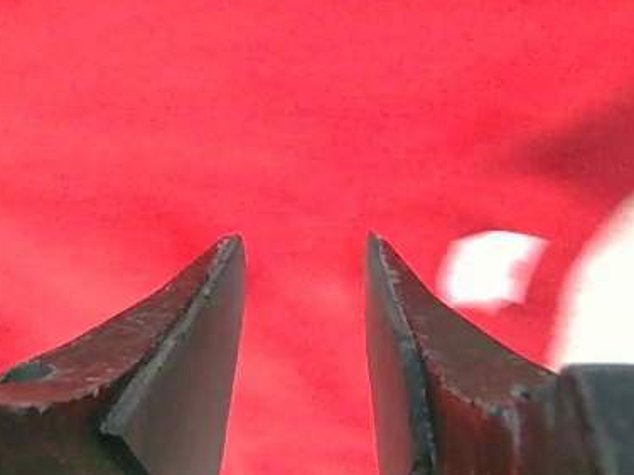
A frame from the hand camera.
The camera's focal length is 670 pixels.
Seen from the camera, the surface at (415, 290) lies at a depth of 110 millimeters.
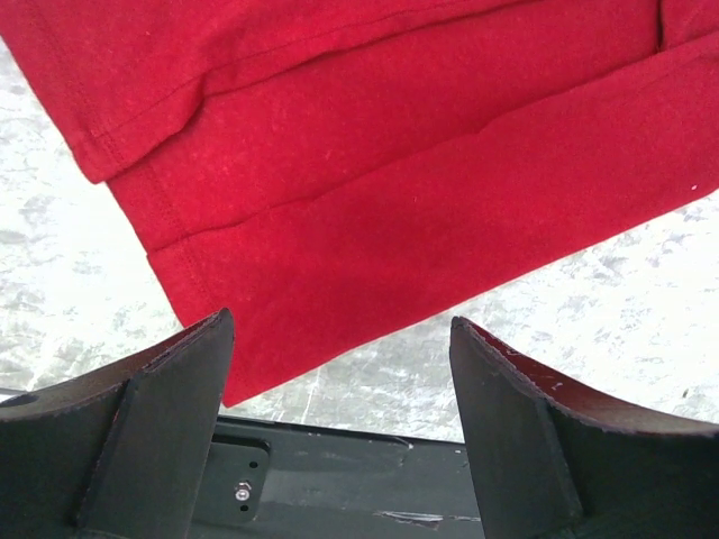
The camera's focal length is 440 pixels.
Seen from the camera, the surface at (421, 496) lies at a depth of 358 millimeters.
